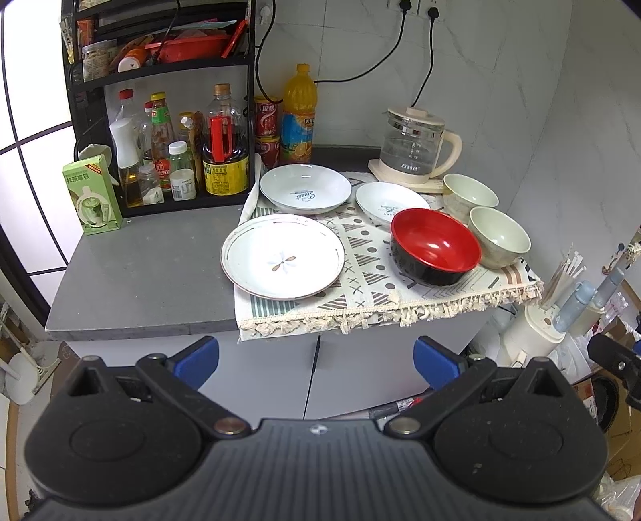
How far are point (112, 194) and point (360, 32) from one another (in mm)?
685

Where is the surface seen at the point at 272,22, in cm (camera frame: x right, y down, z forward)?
(-9.6, -52.6, 47.3)

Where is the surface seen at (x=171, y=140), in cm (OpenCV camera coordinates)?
(-30.5, -26.7, 53.1)

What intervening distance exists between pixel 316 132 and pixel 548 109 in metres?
0.978

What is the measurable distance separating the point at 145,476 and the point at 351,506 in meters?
0.038

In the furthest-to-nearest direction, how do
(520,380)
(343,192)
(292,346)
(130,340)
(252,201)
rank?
(343,192), (252,201), (292,346), (130,340), (520,380)

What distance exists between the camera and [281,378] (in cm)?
61.4

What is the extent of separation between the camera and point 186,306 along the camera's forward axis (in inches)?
16.57

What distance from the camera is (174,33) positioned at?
399 mm

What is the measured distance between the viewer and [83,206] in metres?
0.461

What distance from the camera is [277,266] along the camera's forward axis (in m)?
0.485

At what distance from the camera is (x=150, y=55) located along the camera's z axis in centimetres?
38.7

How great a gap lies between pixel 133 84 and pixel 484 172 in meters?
1.189

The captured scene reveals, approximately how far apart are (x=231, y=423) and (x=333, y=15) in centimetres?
79.0

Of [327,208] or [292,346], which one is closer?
[292,346]

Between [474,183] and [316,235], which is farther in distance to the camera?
[474,183]

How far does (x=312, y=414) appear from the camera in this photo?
0.875 metres

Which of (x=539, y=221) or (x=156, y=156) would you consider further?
(x=539, y=221)

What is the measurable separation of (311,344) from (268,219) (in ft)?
0.796

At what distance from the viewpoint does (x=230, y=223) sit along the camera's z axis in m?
0.571

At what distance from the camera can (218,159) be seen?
1.761 ft

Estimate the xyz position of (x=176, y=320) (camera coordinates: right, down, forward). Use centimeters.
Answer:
(-20.7, 7.7, 40.2)

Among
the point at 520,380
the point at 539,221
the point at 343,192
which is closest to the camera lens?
the point at 520,380
